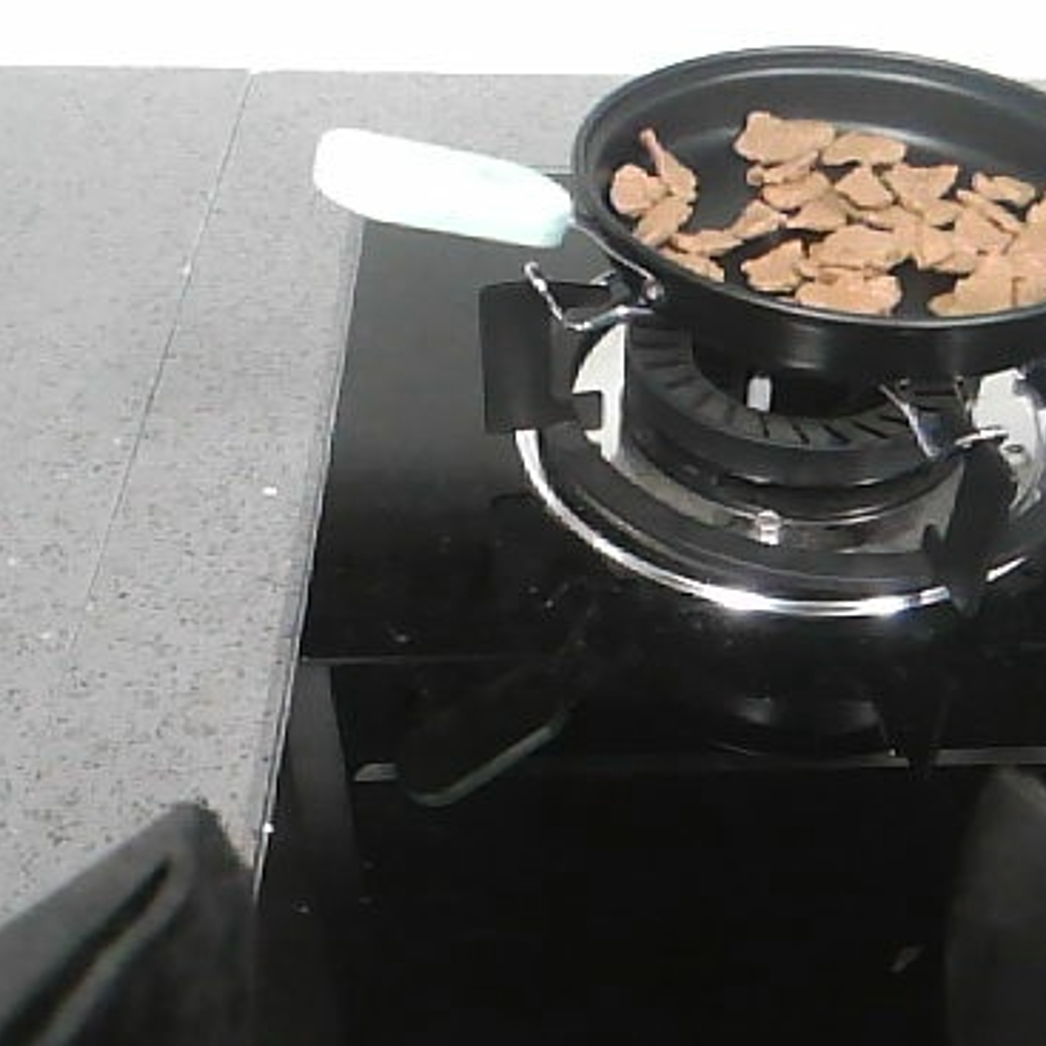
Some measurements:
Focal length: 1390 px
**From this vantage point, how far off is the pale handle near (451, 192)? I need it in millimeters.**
Close to 328 millimeters.

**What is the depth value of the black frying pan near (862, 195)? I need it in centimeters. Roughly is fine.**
Roughly 41 centimeters.

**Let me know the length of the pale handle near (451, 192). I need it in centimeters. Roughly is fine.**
Approximately 6 centimeters.

